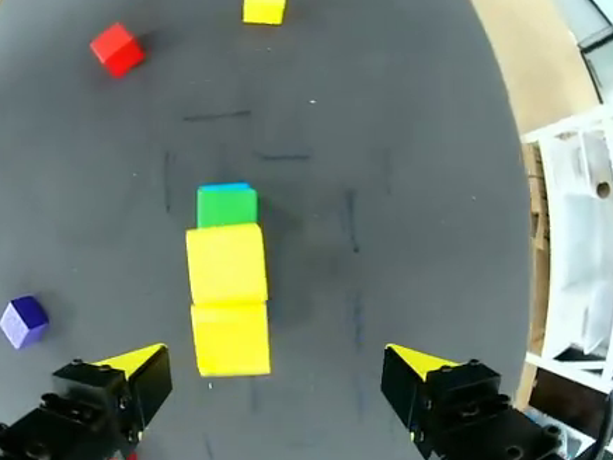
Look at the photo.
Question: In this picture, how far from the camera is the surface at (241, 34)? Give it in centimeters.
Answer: about 20.6 centimeters

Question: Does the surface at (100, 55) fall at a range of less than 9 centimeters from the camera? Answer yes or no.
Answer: no

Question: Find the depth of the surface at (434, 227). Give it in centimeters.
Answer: about 22.2 centimeters

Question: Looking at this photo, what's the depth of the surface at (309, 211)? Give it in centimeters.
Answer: about 20.7 centimeters

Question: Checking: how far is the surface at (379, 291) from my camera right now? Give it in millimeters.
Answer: about 212 millimeters

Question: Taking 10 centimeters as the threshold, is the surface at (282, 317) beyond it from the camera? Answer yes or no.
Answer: yes

